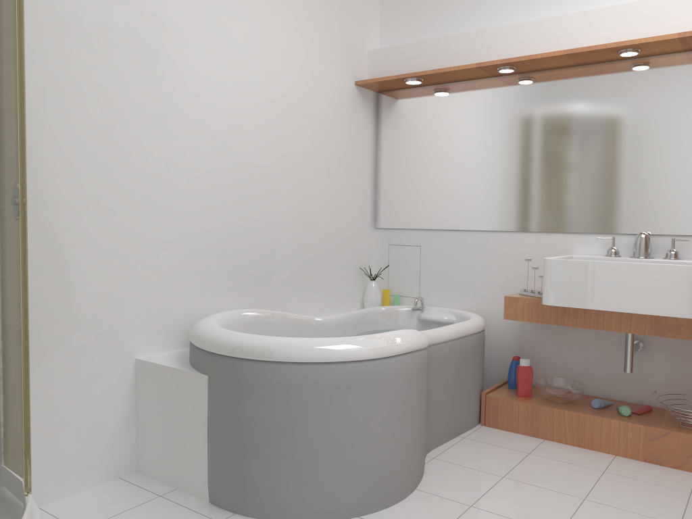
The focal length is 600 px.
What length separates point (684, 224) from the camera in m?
2.93

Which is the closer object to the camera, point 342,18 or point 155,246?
point 155,246

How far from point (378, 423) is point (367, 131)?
2170 mm

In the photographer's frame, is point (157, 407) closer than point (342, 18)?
Yes

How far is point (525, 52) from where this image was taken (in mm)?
3218

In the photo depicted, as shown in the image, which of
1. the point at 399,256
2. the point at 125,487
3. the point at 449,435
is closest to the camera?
the point at 125,487

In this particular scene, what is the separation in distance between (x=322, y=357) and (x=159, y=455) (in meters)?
0.89

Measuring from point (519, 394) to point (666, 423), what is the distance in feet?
2.27

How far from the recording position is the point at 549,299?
2.79 meters

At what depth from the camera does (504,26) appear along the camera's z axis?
328cm

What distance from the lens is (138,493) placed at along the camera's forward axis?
2349 mm

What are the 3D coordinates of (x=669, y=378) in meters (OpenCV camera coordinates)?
(1.62, 0.60, 3.00)

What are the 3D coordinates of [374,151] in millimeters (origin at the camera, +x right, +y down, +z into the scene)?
(183, -705, 3921)

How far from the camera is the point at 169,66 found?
8.50ft

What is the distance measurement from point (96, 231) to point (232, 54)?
43.6 inches

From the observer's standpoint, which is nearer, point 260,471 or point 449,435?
point 260,471

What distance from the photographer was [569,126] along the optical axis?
3.23m

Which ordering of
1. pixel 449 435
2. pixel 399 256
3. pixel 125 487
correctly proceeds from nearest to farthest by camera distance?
pixel 125 487, pixel 449 435, pixel 399 256

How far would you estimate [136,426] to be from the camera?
2.54 metres

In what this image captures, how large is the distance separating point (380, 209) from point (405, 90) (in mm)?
772

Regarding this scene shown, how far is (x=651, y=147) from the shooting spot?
2996mm

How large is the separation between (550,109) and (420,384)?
69.8 inches

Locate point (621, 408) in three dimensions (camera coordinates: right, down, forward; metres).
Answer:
(1.33, 0.72, 2.89)
